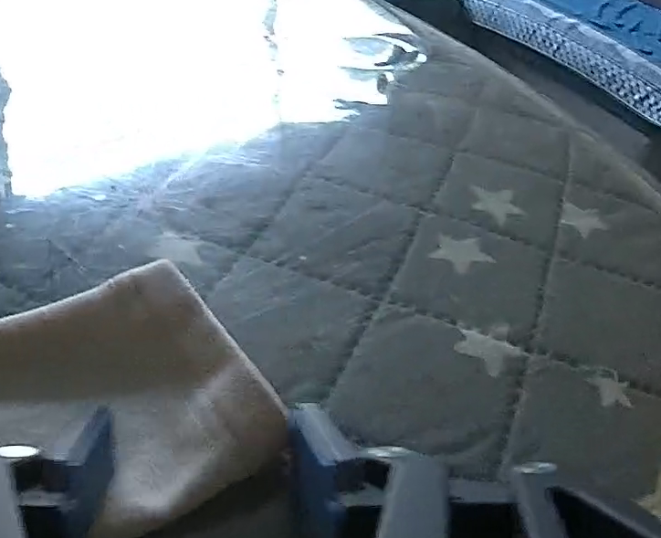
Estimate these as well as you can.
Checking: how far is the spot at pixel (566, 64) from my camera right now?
142.8cm
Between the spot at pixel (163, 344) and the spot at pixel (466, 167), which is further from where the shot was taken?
the spot at pixel (466, 167)
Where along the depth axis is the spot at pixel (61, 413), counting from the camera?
15.9cm
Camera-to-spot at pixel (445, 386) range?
19.6cm
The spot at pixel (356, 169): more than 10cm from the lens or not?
yes
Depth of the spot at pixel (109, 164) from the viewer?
28.0cm
